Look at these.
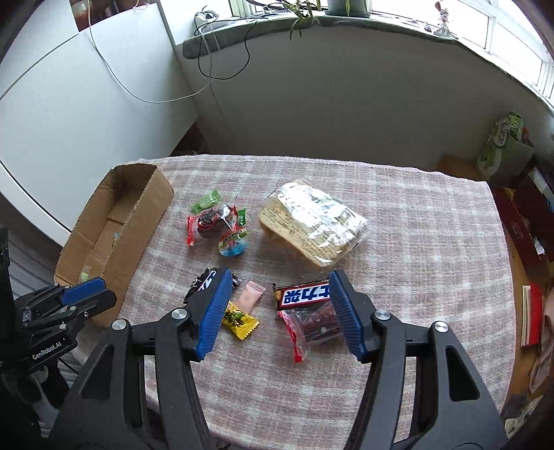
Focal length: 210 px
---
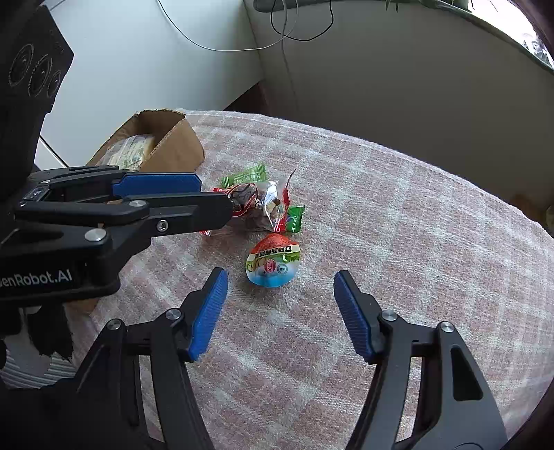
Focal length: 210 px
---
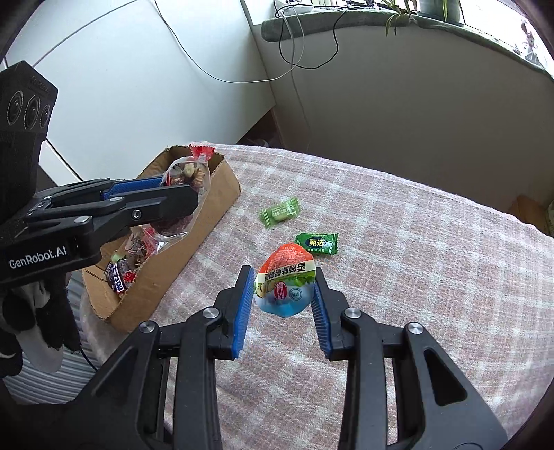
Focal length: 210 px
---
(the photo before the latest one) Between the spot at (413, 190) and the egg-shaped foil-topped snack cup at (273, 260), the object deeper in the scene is the spot at (413, 190).
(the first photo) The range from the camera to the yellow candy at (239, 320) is 20.7 cm.
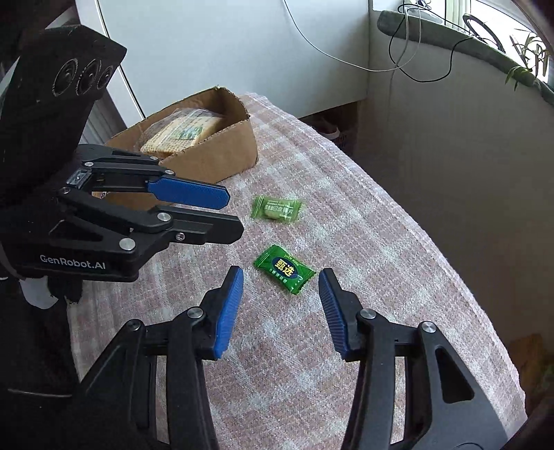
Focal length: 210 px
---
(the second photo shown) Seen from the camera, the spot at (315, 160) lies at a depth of 20.9 cm.
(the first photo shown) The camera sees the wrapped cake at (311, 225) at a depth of 22.0 cm.
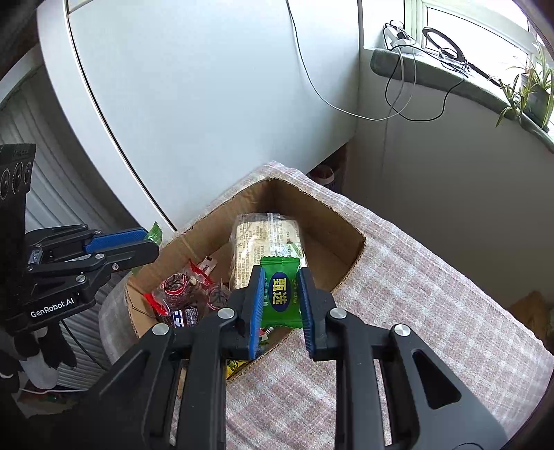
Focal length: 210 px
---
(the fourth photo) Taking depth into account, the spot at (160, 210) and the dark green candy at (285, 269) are 10.4 cm apart.
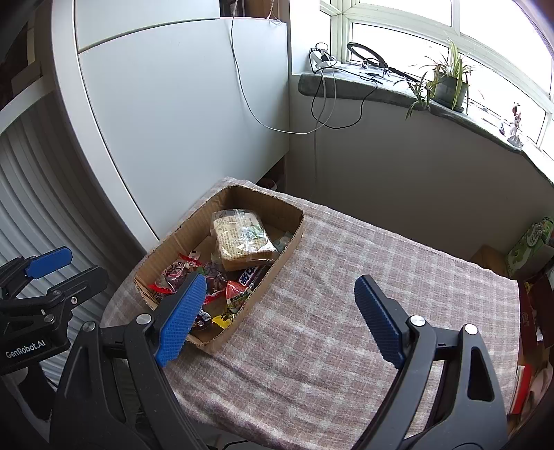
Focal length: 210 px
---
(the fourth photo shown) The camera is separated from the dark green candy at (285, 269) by 16.5 cm.
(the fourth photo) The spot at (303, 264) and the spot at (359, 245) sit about 5.1 cm from each other.
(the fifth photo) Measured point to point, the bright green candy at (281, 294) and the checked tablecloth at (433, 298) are 23.3 cm apart.
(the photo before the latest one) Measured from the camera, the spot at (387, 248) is 26.9 cm away.
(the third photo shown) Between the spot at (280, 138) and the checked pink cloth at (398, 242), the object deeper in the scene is the spot at (280, 138).
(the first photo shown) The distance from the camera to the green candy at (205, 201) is 30.8 cm.
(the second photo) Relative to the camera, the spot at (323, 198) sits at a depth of 18.6 cm.
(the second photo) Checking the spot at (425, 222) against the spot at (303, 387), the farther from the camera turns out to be the spot at (425, 222).
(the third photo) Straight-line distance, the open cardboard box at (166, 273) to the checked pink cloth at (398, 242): 26.2 cm.
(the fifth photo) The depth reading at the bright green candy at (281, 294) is 11.5 cm.
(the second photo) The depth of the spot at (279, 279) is 13.9 cm.
